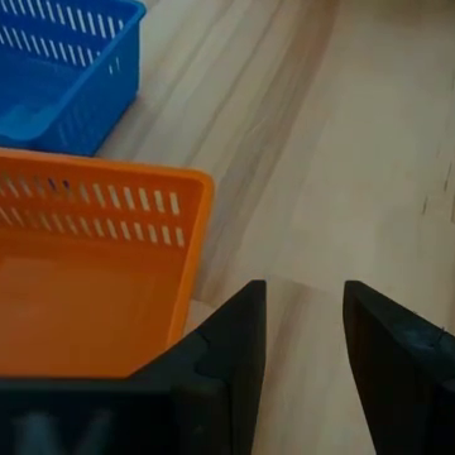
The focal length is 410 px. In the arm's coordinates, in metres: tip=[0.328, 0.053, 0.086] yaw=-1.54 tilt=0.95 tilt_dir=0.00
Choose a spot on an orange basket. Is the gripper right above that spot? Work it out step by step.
Orange basket: pixel (34, 247)
Going straight down, the gripper lands at: (287, 387)
Gap right in the picture ≈ -0.133 m
Gap up in the picture ≈ 0.067 m
Picture right, in the arm's axes = (cos(yaw), sin(yaw)) = (cos(-1.54), sin(-1.54)) = (0.031, -1.000)
Picture up, in the arm's axes = (-sin(yaw), cos(yaw)) = (1.000, 0.031)
Move = gap right × picture right + gap up × picture up = -0.133 × (0.031, -1.000) + 0.067 × (1.000, 0.031) = (0.063, 0.135) m
New position = tip + move = (0.328, 0.053) + (0.063, 0.135) = (0.391, 0.188) m
Distance to move = √(0.063² + 0.135²) = 0.149 m
Lined up (within 0.02 m)? 0.149 ≥ 0.02, so no
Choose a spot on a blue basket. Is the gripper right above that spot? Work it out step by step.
Blue basket: pixel (9, 73)
Going straight down, the gripper lands at: (287, 387)
Gap right in the picture ≈ -0.189 m
Gap up in the picture ≈ 0.198 m
Picture right, in the arm's axes = (cos(yaw), sin(yaw)) = (cos(-1.54), sin(-1.54)) = (0.031, -1.000)
Picture up, in the arm's axes = (-sin(yaw), cos(yaw)) = (1.000, 0.031)
Move = gap right × picture right + gap up × picture up = -0.189 × (0.031, -1.000) + 0.198 × (1.000, 0.031) = (0.192, 0.195) m
New position = tip + move = (0.328, 0.053) + (0.192, 0.195) = (0.520, 0.248) m
Distance to move = √(0.192² + 0.195²) = 0.274 m
Lined up (within 0.02 m)? 0.274 ≥ 0.02, so no
